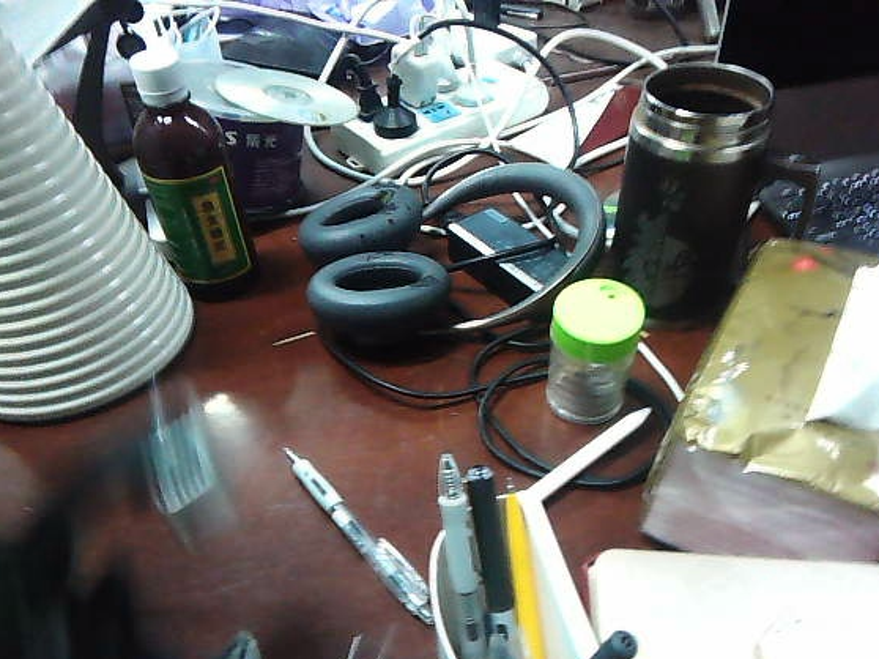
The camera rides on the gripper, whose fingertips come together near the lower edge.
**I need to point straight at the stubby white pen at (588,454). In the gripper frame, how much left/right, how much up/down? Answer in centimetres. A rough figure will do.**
9 centimetres right / 18 centimetres down.

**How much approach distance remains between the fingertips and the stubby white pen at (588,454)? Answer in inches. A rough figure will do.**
11 inches.

